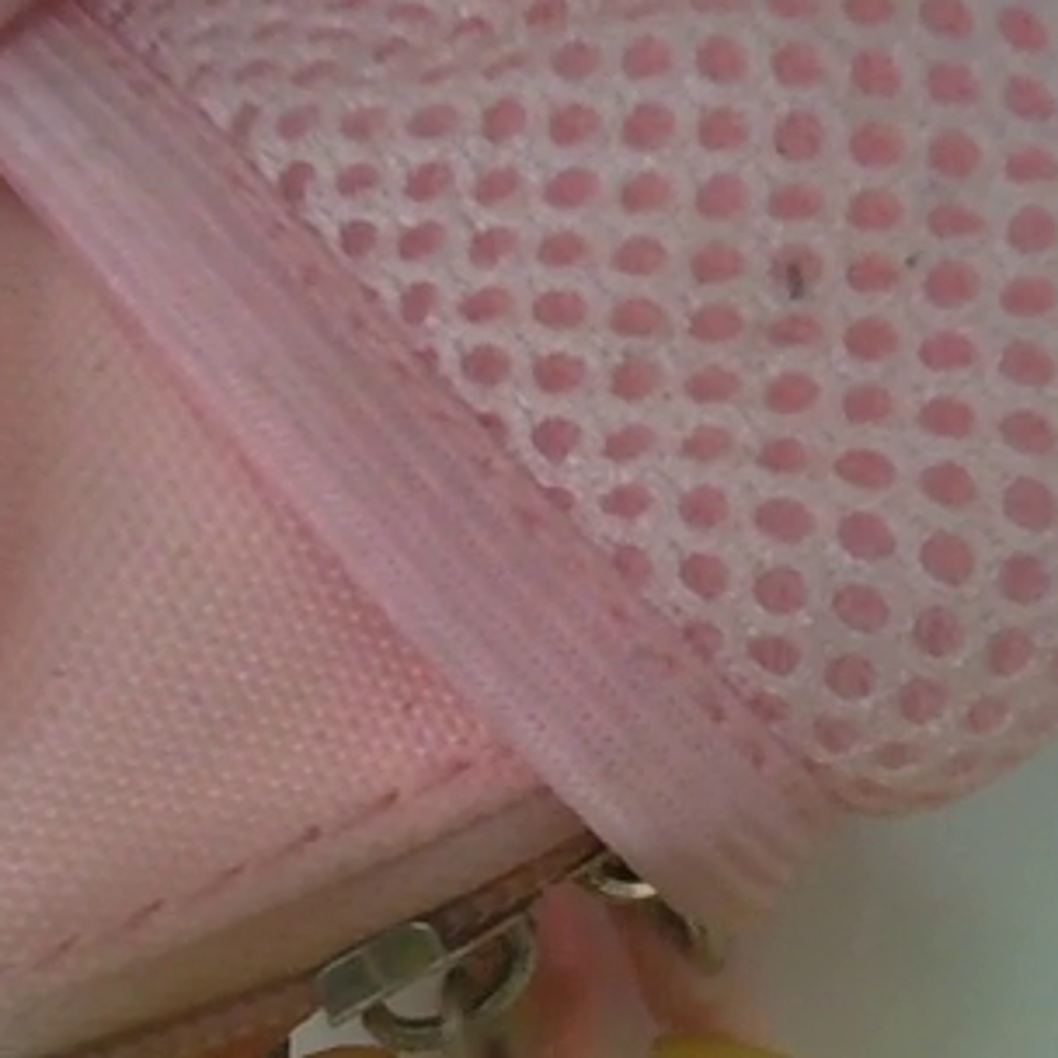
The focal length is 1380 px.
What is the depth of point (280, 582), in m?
0.063
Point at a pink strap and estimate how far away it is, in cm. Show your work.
Position in the image: (454, 541)
Edges: (4, 50), (776, 887)
Apparent size = sqrt((776 - 4)^2 + (887 - 50)^2) = 1139 px
Physical size: about 5.3 cm
Depth = focal length * physical size / apparent size = 1380 * 5.3 / 1139 = 6.4 cm
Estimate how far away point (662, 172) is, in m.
0.062
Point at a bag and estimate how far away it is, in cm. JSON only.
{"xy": [137, 454], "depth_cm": 6.3}
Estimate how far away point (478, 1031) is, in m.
0.083
